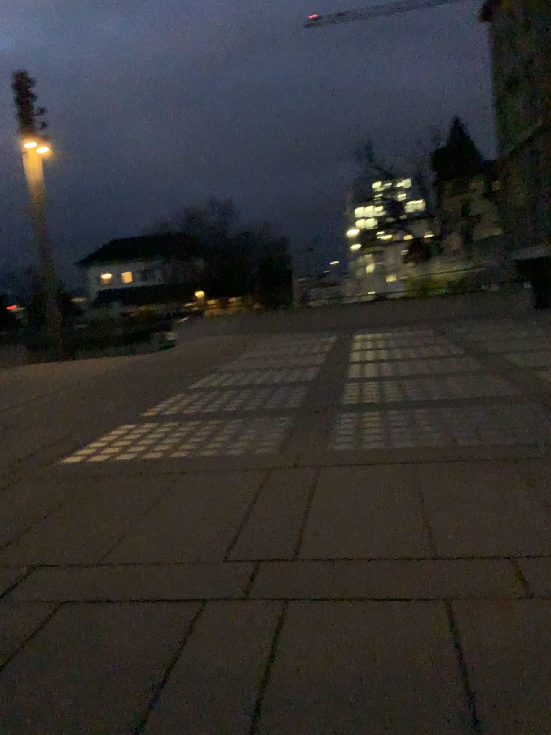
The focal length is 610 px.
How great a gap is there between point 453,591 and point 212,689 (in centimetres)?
120

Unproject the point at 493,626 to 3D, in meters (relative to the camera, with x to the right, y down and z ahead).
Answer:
(0.91, 1.10, 2.53)

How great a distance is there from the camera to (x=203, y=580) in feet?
10.3

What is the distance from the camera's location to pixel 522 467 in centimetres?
443

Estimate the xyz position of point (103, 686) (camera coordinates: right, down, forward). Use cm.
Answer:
(-66, 126, 235)

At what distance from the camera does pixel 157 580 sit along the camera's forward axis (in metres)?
3.19

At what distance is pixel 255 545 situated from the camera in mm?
3516

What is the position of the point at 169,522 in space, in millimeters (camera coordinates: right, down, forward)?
(-683, 1061, 3986)

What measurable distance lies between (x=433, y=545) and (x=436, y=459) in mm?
1575

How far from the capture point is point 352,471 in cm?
472

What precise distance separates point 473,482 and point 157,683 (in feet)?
8.68

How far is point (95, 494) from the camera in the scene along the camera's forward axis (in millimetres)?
4691

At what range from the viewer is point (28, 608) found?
3004 mm

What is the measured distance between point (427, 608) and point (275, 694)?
0.84 metres

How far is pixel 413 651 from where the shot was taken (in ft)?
7.91

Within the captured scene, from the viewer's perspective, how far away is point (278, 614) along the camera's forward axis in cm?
276
